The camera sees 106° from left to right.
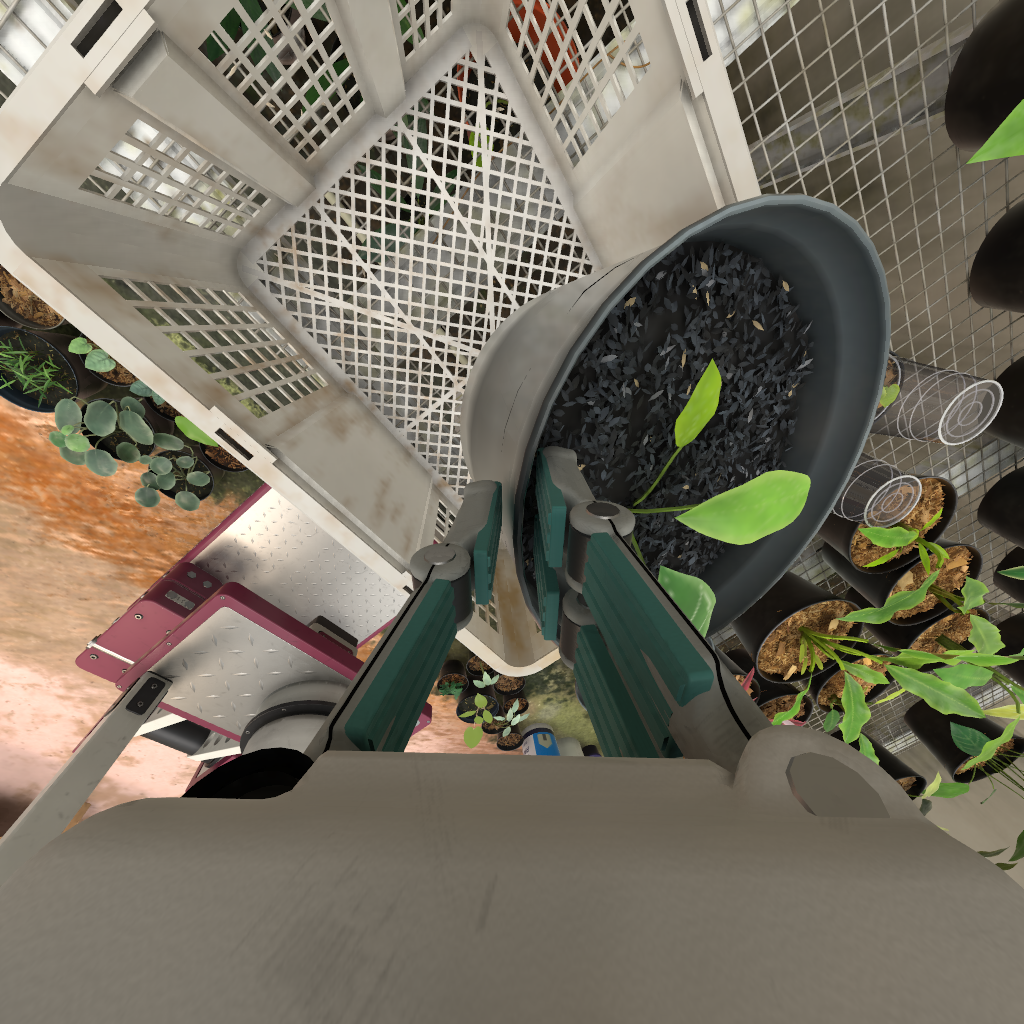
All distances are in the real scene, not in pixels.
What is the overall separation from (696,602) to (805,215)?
5.22 inches

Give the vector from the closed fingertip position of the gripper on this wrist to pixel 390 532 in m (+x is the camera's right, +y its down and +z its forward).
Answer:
(-0.108, 0.013, 0.206)

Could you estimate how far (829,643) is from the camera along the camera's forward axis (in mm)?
505

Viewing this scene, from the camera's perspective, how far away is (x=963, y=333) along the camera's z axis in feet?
2.694

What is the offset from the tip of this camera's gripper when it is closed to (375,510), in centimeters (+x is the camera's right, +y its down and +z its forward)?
(-12.1, -0.6, 20.5)

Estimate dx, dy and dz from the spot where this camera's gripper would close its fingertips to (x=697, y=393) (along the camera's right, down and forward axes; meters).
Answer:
(0.054, -0.041, -0.013)

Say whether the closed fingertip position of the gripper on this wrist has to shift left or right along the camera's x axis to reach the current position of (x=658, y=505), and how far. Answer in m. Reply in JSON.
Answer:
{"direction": "right", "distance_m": 0.070}

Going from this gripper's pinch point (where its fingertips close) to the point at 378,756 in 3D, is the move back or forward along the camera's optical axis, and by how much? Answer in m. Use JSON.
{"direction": "back", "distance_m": 0.089}

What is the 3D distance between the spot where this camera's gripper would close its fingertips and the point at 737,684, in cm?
8.5

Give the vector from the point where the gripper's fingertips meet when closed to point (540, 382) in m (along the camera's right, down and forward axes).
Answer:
(0.007, -0.046, -0.007)

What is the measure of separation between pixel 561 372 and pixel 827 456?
0.179m

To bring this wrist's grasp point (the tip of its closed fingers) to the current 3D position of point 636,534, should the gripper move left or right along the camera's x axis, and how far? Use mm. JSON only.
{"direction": "right", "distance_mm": 58}

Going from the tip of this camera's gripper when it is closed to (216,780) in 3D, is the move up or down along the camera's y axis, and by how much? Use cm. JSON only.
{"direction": "down", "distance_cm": 2.8}

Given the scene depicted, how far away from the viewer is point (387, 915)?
1.05 inches

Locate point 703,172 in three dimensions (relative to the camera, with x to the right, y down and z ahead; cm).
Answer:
(11.9, -21.1, 23.9)

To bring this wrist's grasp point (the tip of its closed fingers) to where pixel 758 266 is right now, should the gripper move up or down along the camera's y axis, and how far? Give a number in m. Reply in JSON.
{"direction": "up", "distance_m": 0.102}

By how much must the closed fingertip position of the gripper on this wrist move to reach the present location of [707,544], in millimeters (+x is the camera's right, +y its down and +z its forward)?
(110, 14, 90)

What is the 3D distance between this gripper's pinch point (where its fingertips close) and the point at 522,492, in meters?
0.017

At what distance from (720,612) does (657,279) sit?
0.172 meters

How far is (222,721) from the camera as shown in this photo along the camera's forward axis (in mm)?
526
